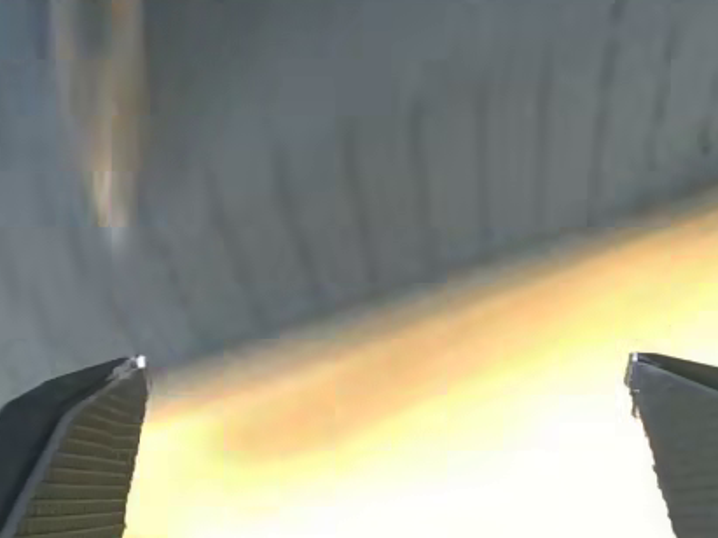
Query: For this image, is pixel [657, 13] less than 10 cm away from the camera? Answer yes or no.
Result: No.
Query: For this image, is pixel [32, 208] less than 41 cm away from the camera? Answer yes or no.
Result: Yes.
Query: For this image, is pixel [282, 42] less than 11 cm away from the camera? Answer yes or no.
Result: No.
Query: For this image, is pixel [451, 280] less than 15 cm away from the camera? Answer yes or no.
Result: No.
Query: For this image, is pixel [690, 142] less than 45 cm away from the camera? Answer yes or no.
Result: Yes.
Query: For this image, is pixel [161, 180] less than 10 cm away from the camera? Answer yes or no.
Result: No.
